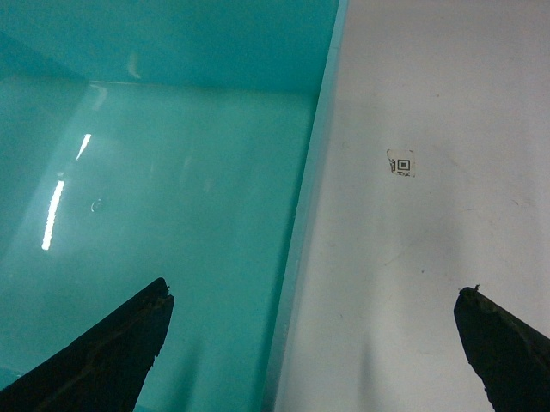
(1) farther from camera: the spot at pixel (x=179, y=68) or the white table @ (x=430, y=257)?
Solution: The spot at pixel (x=179, y=68) is the farther one.
(2) bin visible? Reply YES or NO.
Solution: YES.
(3) From where this photo was taken, how far away is the spot at pixel (x=200, y=195)?
Solution: The depth is 23.2 cm.
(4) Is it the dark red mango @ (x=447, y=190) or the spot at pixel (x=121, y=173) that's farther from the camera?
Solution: I don't see the dark red mango anywhere in the frame.
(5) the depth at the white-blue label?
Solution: I'd need a view that shows the white-blue label, and this one doesn't.
